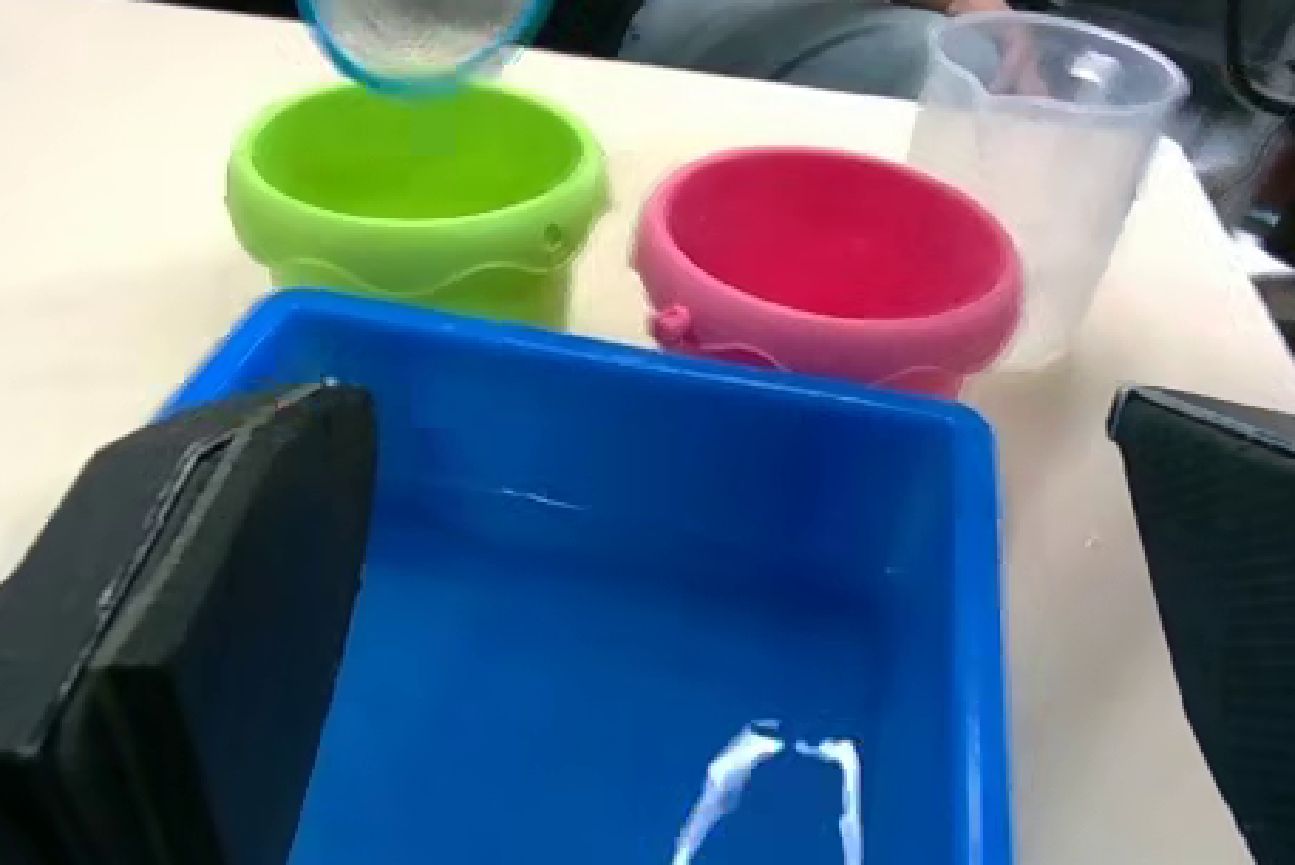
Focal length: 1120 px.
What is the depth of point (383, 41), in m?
0.334
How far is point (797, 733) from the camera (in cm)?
28.0
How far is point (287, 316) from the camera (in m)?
0.293
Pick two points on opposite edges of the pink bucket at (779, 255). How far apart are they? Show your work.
Physical size ≈ 11.2 cm
Edge pixels: (639, 232), (1019, 295)
Size in the image = √((1019 - 639)² + (295 - 232)²) = 385 px
